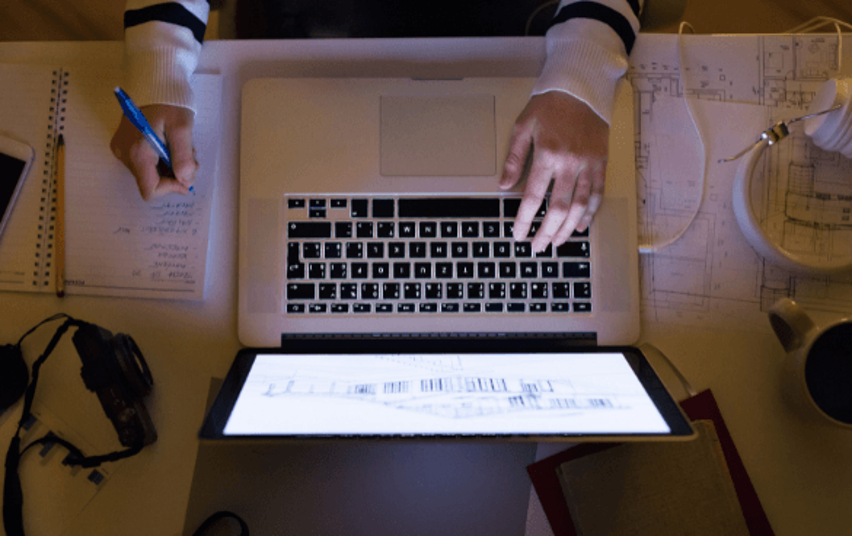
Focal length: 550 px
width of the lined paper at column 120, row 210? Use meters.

0.141 metres

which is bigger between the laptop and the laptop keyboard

The laptop

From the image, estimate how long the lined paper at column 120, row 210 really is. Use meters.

0.215 metres

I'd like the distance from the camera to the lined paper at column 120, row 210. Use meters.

0.532 metres

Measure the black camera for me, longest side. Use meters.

0.115 metres

